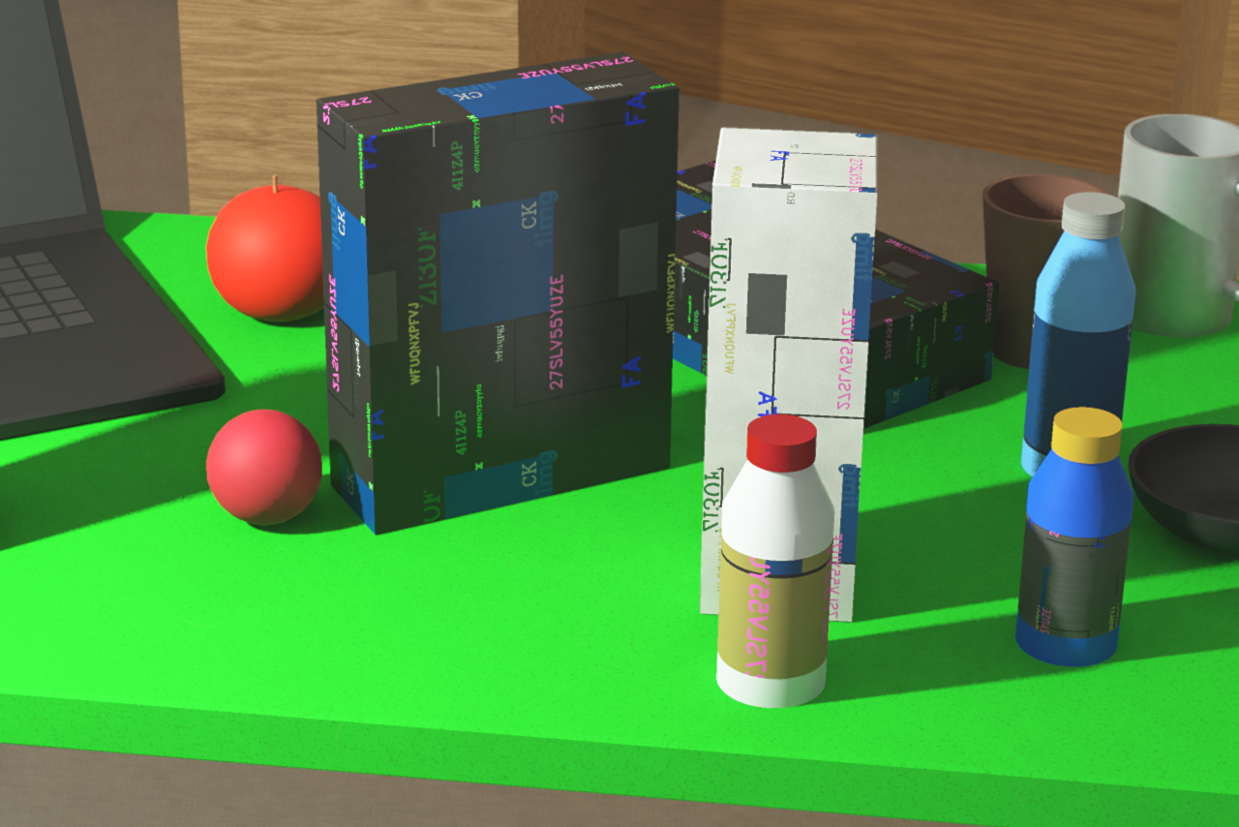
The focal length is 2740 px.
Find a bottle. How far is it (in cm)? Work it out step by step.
Location: (1079, 322)
Opposite edges: (1033, 331), (1129, 340)
Apparent span = sqrt((1129 - 1033)^2 + (340 - 331)^2) = 96 px
Real span ≈ 4.8 cm
Depth = focal length * real span / apparent span = 2740 * 4.8 / 96 = 137.0 cm
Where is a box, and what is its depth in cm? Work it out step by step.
Location: (498, 286)
Opposite edges: (496, 71), (512, 503)
Apparent span = sqrt((512 - 496)^2 + (503 - 71)^2) = 432 px
Real span ≈ 21.6 cm
Depth = focal length * real span / apparent span = 2740 * 21.6 / 432 = 137.0 cm
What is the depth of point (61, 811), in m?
2.59
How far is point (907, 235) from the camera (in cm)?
389.5
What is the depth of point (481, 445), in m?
1.35
